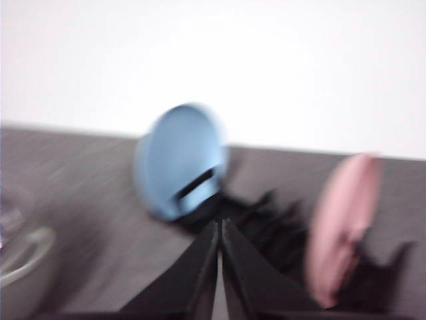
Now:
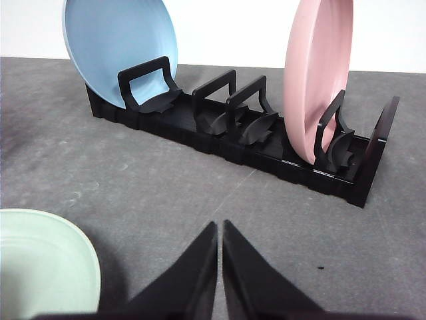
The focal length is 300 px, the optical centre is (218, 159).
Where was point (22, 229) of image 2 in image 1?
out of view
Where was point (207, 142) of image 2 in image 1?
hidden
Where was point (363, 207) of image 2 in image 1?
out of view
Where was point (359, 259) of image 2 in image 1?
out of view
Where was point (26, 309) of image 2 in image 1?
out of view
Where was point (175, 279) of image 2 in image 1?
on the gripper
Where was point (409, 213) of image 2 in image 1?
out of view
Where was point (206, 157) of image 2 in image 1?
hidden
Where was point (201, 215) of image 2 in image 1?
out of view
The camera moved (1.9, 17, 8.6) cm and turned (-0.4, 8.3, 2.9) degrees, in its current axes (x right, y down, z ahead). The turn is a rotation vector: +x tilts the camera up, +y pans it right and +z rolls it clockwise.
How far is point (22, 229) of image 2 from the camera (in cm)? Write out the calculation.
In image 1: out of view, so can't triangulate
Estimated depth ≈ 25.6 cm
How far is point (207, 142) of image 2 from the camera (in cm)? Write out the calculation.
In image 1: hidden, so can't triangulate
Estimated depth ≈ 37.7 cm
